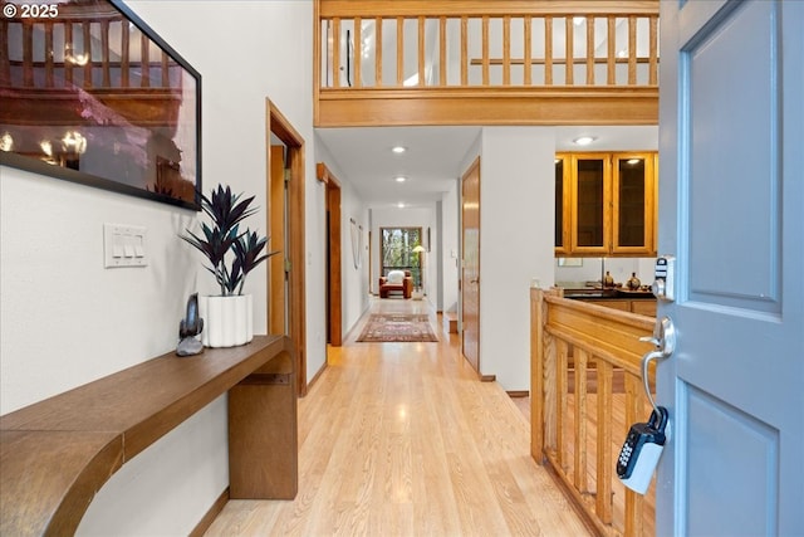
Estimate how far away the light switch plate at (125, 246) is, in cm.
118.9
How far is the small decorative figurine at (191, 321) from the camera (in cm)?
138.8
